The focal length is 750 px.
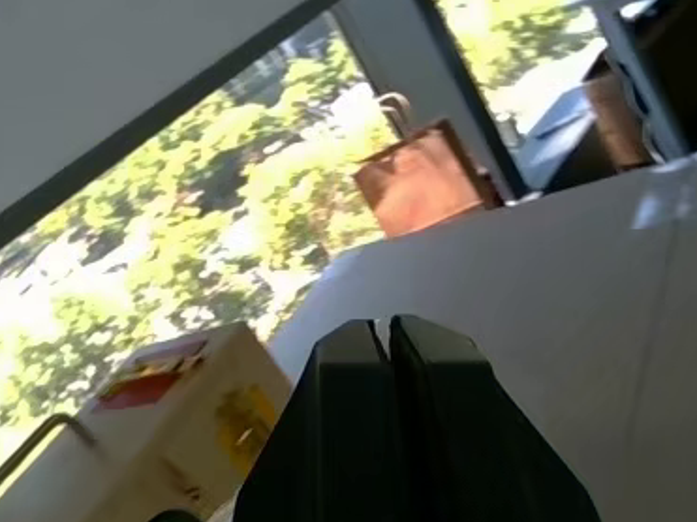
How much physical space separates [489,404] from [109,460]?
0.376m

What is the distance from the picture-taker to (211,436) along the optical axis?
0.454 m

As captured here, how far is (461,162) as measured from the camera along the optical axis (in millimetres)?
1408

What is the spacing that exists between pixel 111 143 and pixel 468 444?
0.736 metres

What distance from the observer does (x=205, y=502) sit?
0.437 metres

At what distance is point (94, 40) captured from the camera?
2.472ft

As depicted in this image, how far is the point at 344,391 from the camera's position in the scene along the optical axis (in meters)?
0.075

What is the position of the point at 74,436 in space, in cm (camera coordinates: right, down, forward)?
(-17.5, 11.3, 45.8)

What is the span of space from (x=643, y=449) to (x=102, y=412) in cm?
32.5

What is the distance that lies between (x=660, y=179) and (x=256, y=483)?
60.0 cm

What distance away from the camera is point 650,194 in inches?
23.37

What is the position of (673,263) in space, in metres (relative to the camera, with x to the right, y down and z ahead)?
(0.212, 0.003, 0.493)

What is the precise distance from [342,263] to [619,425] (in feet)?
1.524

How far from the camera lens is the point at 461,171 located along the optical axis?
4.600 ft

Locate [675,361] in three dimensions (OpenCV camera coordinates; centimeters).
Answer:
(18.0, 5.6, 41.5)

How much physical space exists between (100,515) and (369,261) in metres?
0.465

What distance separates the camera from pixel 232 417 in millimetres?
471

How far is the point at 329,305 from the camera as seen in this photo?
0.764 meters
